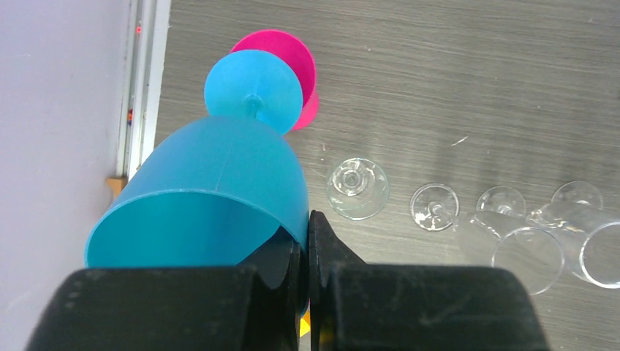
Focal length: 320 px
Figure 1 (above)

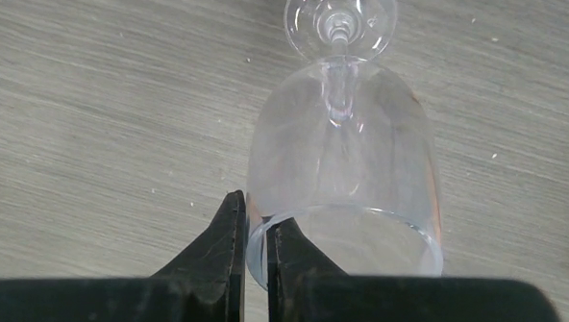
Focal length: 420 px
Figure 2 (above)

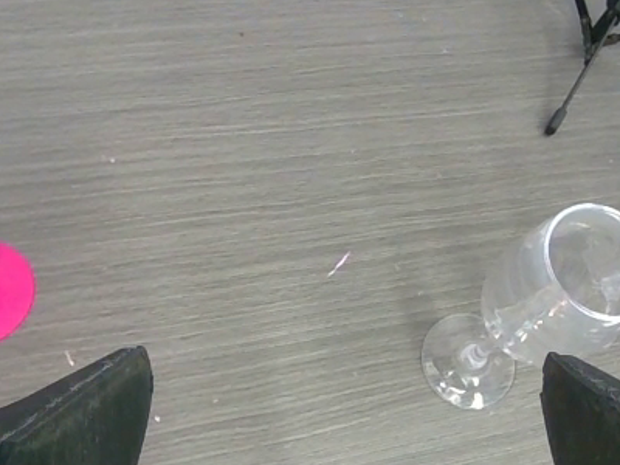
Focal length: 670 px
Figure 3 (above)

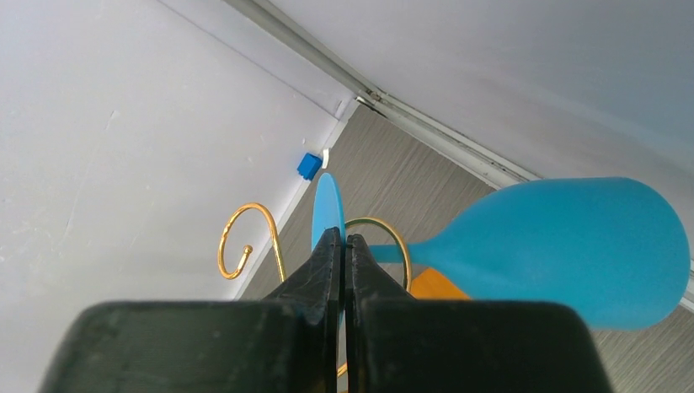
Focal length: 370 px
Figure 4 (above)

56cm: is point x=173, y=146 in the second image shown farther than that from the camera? Nope.
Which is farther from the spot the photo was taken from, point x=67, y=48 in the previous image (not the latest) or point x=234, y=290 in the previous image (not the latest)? Point x=67, y=48 in the previous image (not the latest).
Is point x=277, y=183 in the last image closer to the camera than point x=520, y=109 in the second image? Nope.
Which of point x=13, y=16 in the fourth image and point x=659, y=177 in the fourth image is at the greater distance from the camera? Point x=13, y=16 in the fourth image.
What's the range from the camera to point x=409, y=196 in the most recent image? 55.2cm.
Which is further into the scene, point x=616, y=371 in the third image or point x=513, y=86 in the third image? Point x=513, y=86 in the third image.
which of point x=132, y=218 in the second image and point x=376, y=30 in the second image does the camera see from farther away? Point x=132, y=218 in the second image.
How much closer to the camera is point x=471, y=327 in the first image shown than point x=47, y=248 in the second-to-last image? 42.3cm.
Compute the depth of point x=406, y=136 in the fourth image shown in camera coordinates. 57.6cm.
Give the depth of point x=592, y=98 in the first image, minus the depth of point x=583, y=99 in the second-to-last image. -15.7cm.
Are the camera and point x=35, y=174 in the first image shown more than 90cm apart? Nope.
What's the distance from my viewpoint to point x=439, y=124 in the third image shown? 54.0cm.
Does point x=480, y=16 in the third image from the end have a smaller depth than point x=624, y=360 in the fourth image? Yep.
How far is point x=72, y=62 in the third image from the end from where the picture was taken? 30.9cm.
